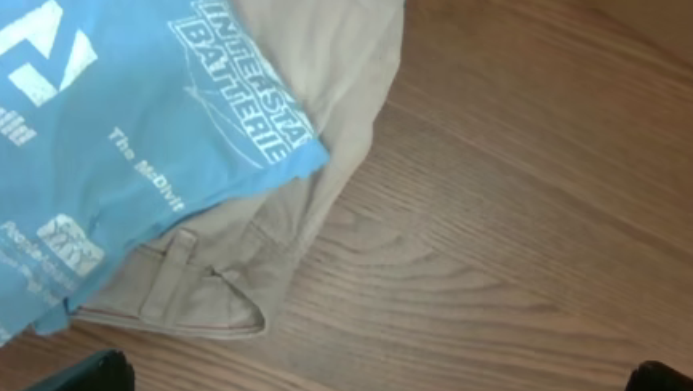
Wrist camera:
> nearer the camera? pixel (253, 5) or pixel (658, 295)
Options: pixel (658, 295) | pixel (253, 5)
pixel (253, 5)
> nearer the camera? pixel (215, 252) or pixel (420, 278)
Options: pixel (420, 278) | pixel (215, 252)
pixel (215, 252)
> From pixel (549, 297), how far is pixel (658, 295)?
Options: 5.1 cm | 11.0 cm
11.0 cm
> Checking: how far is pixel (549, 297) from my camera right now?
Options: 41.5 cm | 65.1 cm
41.5 cm
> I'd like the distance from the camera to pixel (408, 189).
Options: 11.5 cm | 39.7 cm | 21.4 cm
39.7 cm
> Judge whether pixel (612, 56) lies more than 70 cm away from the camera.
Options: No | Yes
No
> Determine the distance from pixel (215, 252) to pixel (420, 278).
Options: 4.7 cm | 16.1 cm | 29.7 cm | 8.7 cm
16.1 cm
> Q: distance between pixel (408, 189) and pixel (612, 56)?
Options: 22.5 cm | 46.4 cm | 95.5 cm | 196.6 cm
22.5 cm
